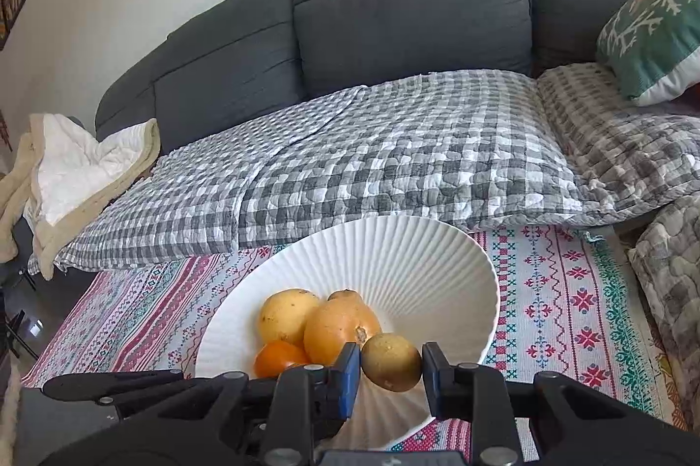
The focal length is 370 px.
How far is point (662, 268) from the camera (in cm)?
18.8
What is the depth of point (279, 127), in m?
0.65
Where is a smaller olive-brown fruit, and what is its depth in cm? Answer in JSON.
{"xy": [392, 361], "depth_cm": 13.6}
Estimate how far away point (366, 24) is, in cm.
68.2
